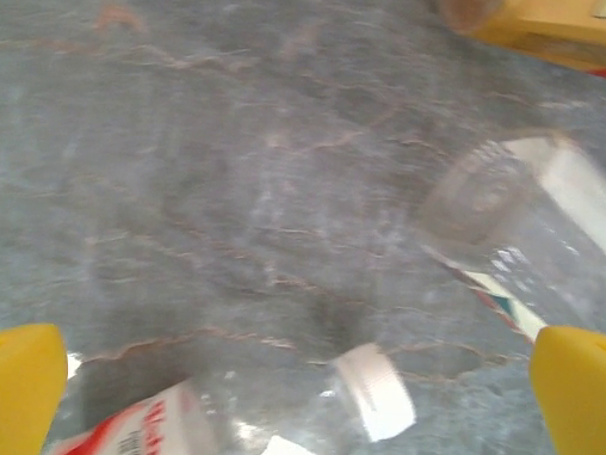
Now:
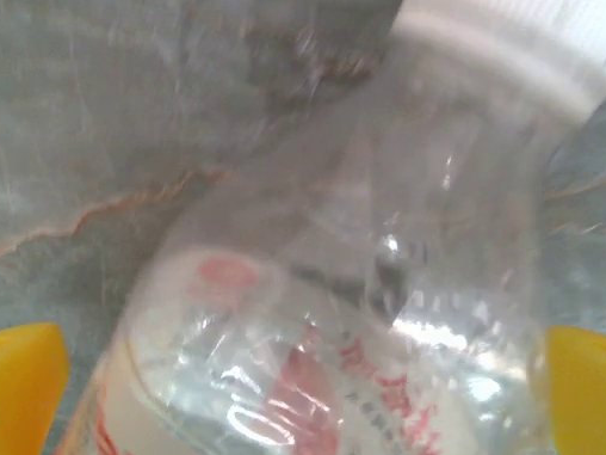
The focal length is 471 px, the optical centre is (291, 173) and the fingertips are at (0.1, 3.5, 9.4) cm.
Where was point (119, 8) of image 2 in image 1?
[178, 239]
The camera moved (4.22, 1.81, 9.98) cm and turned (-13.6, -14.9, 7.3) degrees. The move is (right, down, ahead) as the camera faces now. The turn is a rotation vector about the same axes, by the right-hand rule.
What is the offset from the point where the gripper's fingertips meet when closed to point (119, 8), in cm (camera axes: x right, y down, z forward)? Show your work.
Same point in image 1: (178, 239)
Lens distortion: small
Corrected for the turn = (178, 239) rotated by (13.6, 14.9, -7.3) degrees = (305, 132)
Shift in x = 305 − 119 = 186 px
Pixels from centre = 305 − 291 = 14 px
Depth = (focal length × move right − pixels from centre × move ahead) ÷ shift = (471 × 4.22 − 14 × 9.98) ÷ 186 = (1987.62 − 139.72) ÷ 186 = 1847.9 ÷ 186 = 9.9 cm
Right of the camera = (x − centre x) × depth ÷ focal length = (119 − 291) × 9.9 ÷ 471 = -3.6 cm
Down from the camera = (y − centre y) × depth ÷ focal length = (8 − 173) × 9.9 ÷ 471 = -3.5 cm
Offset = (right, down, depth) − fingertips = (-3.6, -3.5, 9.9) − (0.1, 3.5, 9.4) = (-3.7, -7.0, 0.5) cm
Would the fingertips close on that exact spot? no
